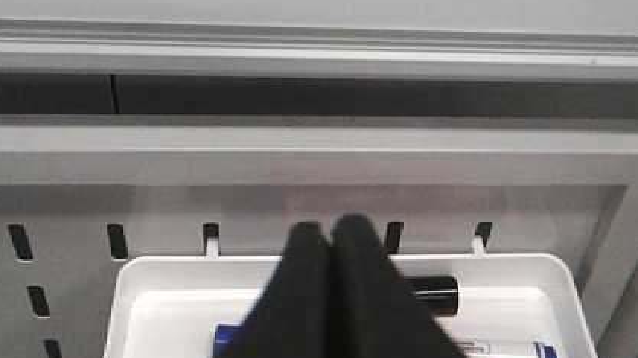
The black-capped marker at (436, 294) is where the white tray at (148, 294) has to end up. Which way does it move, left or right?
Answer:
Right.
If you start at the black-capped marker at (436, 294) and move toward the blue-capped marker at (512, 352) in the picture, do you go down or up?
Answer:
Down.
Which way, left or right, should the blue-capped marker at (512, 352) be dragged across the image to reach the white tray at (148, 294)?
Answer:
Left.
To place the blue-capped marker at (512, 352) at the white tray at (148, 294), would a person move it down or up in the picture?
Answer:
Up.
